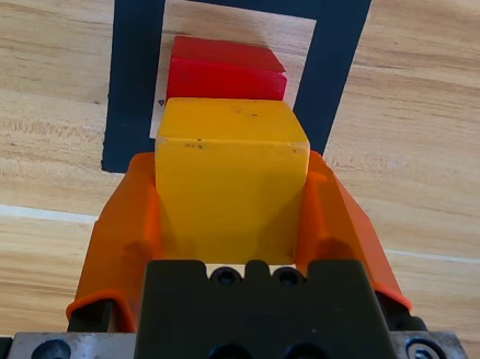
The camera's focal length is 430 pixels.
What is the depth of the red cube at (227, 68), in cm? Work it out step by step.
Actual size ≈ 3.9 cm
Edge pixels: (170, 67), (283, 69)
Size in the image = √((283 − 170)² + (69 − 67)²) = 113 px
Depth = focal length × actual size ÷ size in the image = 430 × 3.9 ÷ 113 = 14.8 cm
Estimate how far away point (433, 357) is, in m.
0.075
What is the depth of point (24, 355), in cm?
7.2
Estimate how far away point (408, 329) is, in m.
0.085
